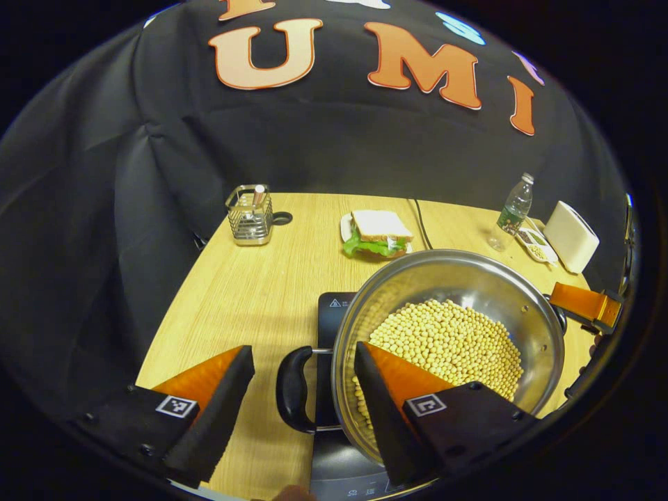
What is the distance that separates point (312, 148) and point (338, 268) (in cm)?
40.3

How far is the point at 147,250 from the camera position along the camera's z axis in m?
0.501

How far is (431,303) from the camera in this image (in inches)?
9.33

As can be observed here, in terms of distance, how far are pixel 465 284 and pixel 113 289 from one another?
0.770 meters

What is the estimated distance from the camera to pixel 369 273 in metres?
0.392

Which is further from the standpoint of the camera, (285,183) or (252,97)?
(285,183)

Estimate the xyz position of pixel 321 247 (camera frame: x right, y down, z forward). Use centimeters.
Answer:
(-2.5, -0.7, 43.9)

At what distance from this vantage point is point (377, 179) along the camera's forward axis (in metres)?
0.639

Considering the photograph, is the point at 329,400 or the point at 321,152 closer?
the point at 329,400

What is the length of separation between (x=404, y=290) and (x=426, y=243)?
0.928 feet

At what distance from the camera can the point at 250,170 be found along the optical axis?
23.91 inches

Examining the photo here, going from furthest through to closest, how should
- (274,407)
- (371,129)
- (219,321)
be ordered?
(371,129) → (219,321) → (274,407)

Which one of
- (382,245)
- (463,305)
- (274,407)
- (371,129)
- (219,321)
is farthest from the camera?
(371,129)

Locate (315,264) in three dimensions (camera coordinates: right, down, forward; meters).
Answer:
(-0.033, 0.028, 0.402)

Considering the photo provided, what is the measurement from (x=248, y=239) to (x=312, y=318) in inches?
8.63

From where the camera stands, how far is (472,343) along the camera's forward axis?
19.2 cm

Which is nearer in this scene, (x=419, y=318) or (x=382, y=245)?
(x=419, y=318)

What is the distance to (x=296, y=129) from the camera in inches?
20.37

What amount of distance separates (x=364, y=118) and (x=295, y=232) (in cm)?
39.9

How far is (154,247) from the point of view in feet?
1.723

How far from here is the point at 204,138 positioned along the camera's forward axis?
0.512 meters

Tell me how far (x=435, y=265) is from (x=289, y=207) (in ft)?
1.399

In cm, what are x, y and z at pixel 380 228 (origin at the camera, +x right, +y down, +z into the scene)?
(9.1, -4.8, 42.6)
